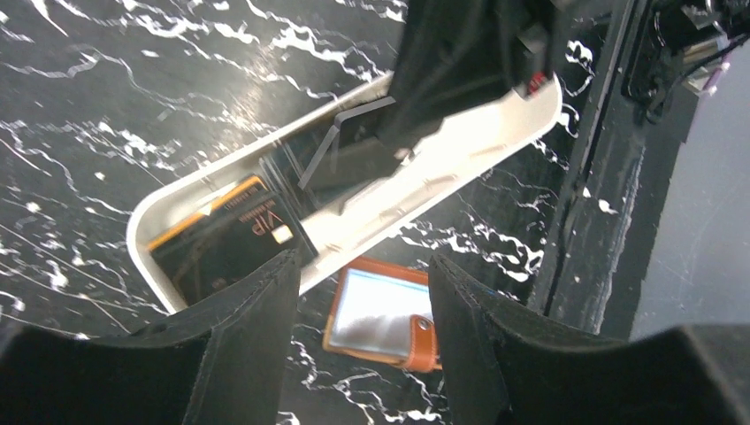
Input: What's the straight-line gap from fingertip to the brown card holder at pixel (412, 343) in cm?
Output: Estimated at 15.7 cm.
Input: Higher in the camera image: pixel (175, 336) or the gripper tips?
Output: The gripper tips are higher in the camera image.
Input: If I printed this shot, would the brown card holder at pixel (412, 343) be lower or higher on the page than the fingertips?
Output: In the shot, the brown card holder at pixel (412, 343) appears lower than the fingertips.
